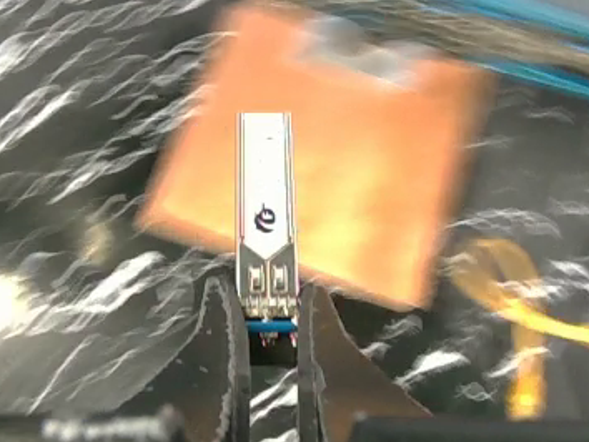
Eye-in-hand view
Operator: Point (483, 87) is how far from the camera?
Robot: 58.4 centimeters.
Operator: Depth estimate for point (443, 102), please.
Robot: 56.4 centimeters.
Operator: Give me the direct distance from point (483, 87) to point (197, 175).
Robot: 26.8 centimeters.
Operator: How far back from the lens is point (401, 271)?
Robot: 52.1 centimeters.
